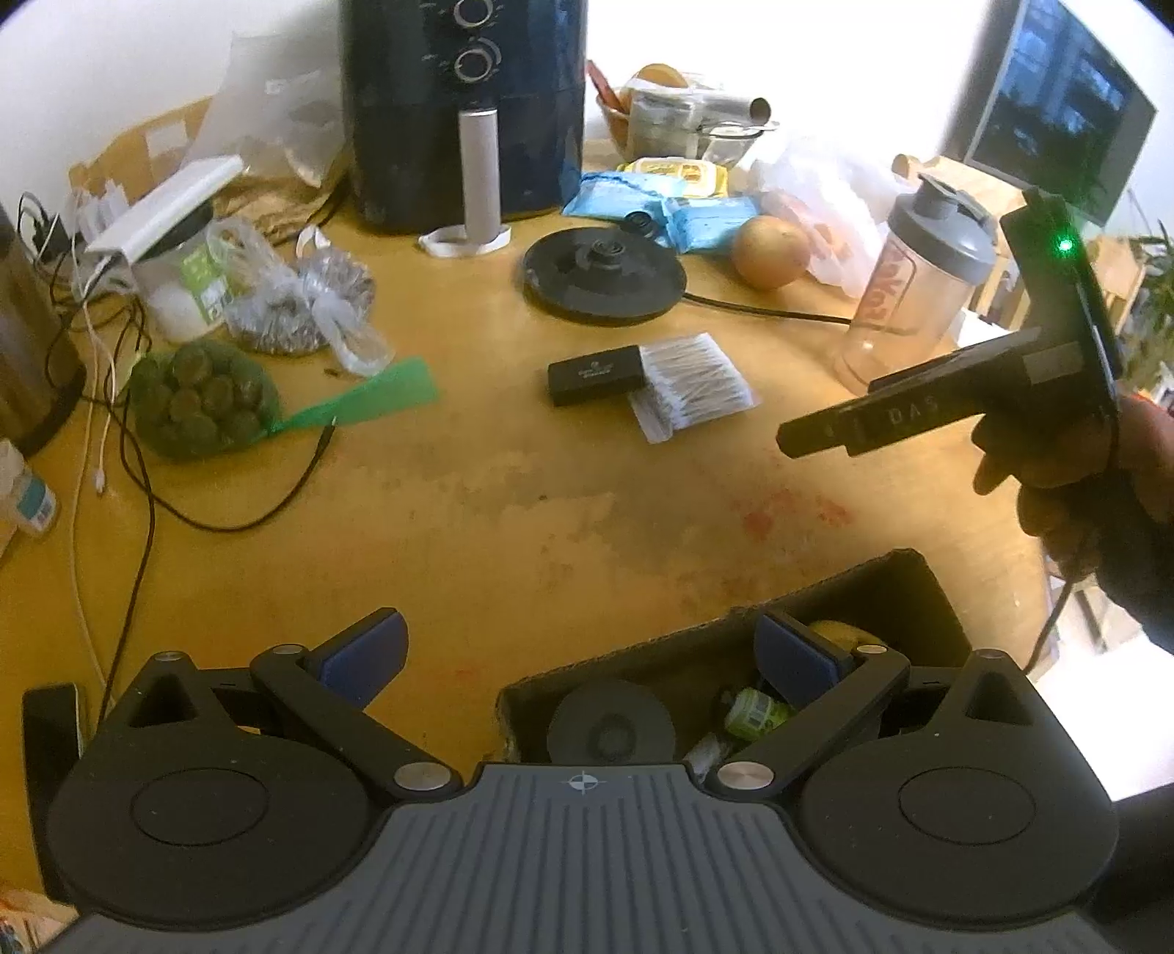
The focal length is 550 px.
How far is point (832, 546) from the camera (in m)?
0.299
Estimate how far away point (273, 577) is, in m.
0.267
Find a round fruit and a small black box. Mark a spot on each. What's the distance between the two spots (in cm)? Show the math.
Round fruit: at (772, 249), depth ≈ 36.7 cm
Small black box: at (605, 372), depth ≈ 32.8 cm
Difference across the image ≈ 17.0 cm
Depth difference = 36.7 - 32.8 = 3.9 cm
Distance = sqrt(difference across the image^2 + depth difference^2) = sqrt(17.0^2 + 3.9^2) = 17.4 cm
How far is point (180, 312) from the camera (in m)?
0.312
